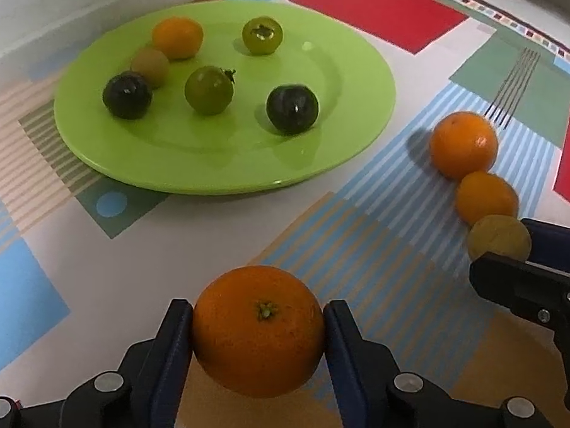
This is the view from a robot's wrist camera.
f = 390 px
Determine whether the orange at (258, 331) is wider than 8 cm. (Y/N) N
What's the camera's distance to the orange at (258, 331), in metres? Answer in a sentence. The camera is separated from the orange at (258, 331) by 0.099 m.
